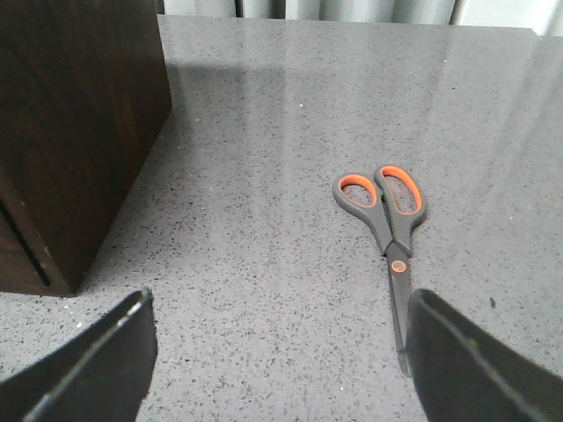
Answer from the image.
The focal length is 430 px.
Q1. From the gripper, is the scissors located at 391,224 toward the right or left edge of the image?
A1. right

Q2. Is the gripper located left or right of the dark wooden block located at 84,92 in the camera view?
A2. right

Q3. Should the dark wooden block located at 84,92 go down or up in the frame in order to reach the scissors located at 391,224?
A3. down

